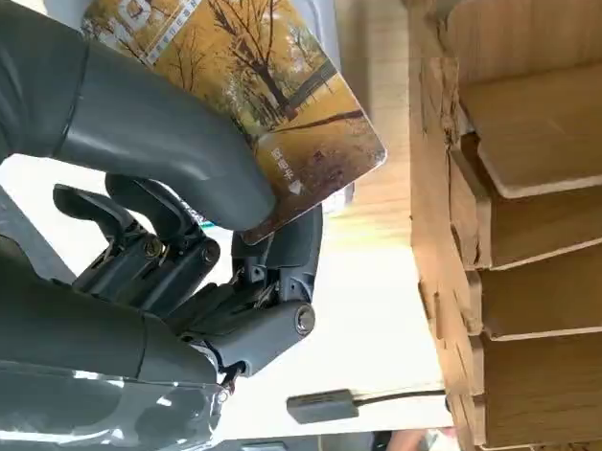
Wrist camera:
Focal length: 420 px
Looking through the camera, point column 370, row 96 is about 19 cm away.
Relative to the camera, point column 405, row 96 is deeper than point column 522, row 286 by 6 cm.
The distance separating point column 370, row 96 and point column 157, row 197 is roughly 10 cm.
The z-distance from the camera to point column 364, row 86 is 18 cm.
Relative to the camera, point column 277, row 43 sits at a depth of 11 cm.
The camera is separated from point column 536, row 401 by 15 cm.
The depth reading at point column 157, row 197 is 15 cm.
